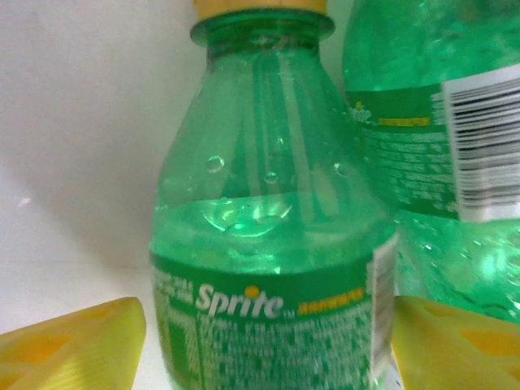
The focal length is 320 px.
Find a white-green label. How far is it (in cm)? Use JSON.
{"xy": [313, 331], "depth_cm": 5.6}
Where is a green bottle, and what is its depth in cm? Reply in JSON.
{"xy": [273, 244], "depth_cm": 5.6}
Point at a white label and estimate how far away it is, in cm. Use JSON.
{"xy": [483, 101], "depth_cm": 5.6}
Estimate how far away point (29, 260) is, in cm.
9.6
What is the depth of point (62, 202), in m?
0.093
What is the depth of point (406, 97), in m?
0.065
